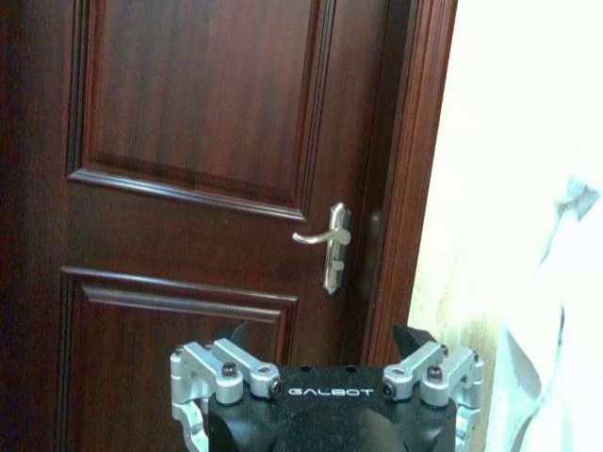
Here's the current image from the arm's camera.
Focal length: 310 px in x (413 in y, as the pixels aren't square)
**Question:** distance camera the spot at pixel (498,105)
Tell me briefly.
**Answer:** 63.1 cm from the camera.

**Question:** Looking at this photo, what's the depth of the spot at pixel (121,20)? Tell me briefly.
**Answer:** About 58.1 cm.

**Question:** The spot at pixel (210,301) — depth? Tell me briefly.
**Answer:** 67.6 cm from the camera.

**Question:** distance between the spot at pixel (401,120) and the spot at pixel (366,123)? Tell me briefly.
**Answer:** Best guess: 10.5 cm.

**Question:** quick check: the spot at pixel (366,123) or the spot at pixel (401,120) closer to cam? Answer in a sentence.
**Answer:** The spot at pixel (401,120) is nearer the lens.

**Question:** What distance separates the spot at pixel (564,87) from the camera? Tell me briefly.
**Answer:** Around 65.3 cm.

